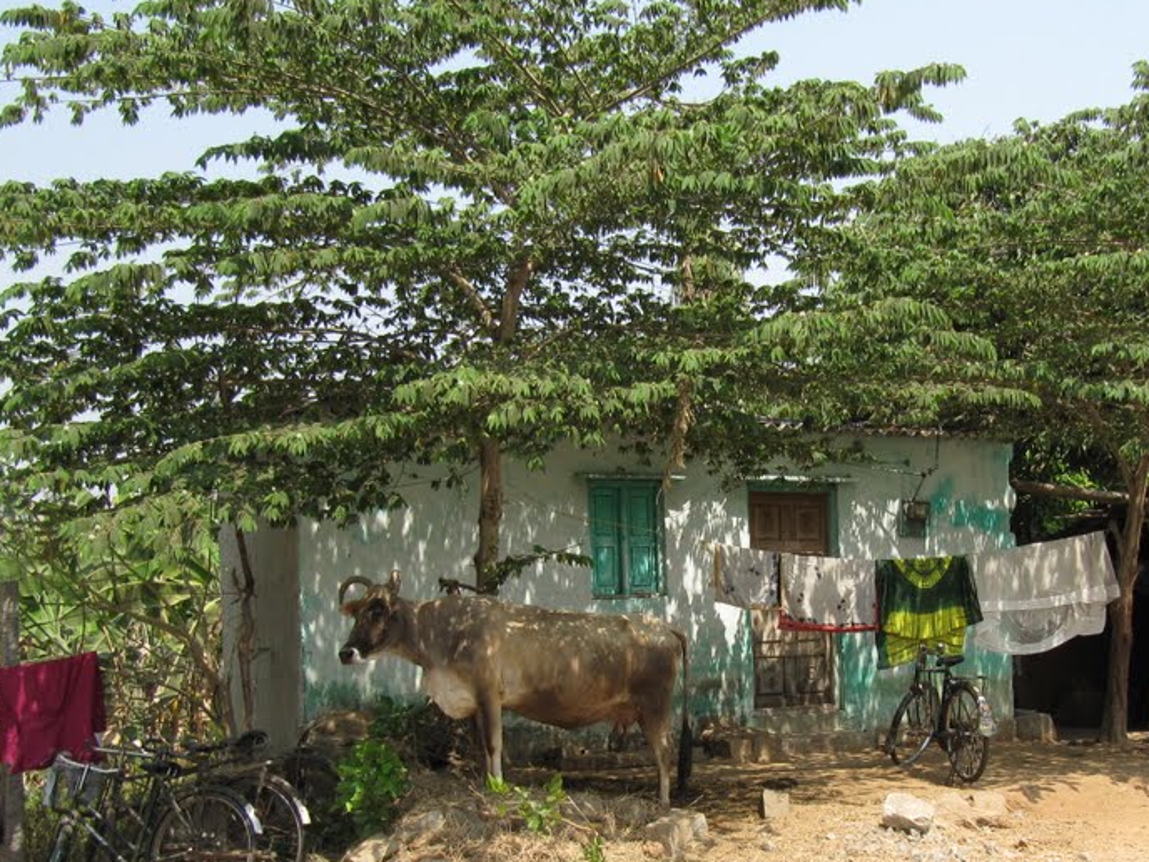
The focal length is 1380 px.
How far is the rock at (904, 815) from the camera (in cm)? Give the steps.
Edges: (881, 815), (935, 815)
Physical size ≈ 35.9 cm
Size in the image = 935 - 881 = 54 px
Depth = focal length × physical size / size in the image = 1380 × 35.9 / 54 = 917.4 cm
